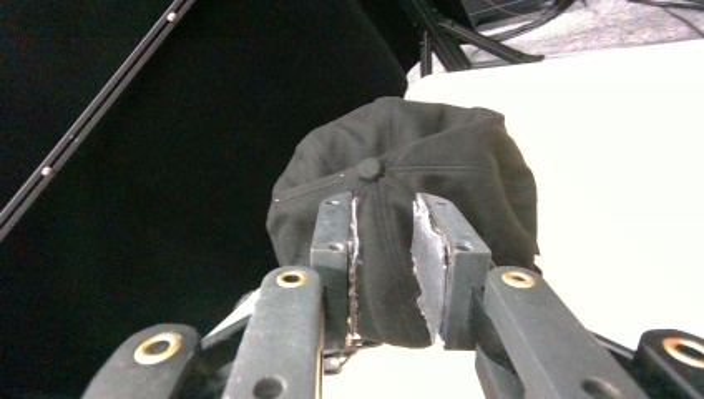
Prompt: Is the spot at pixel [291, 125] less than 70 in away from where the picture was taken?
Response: yes

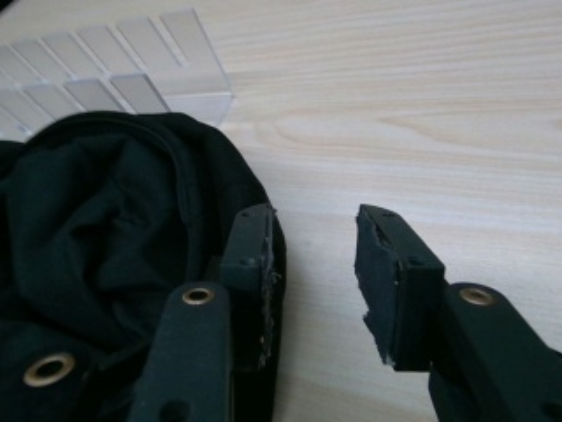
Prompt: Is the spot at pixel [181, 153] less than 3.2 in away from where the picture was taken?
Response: no

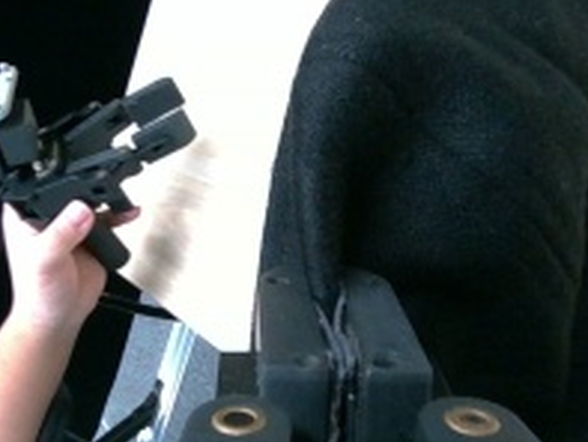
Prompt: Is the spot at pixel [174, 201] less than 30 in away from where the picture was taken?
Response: yes

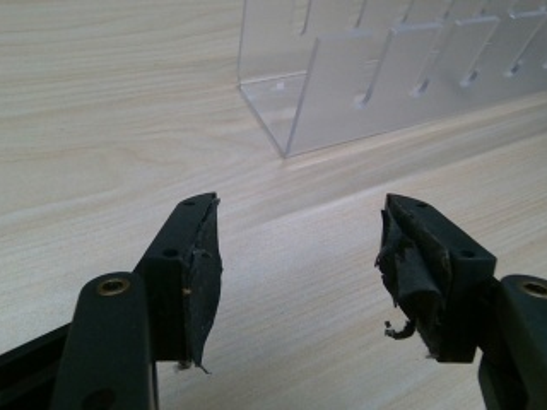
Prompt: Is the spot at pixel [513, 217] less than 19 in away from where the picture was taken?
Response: yes

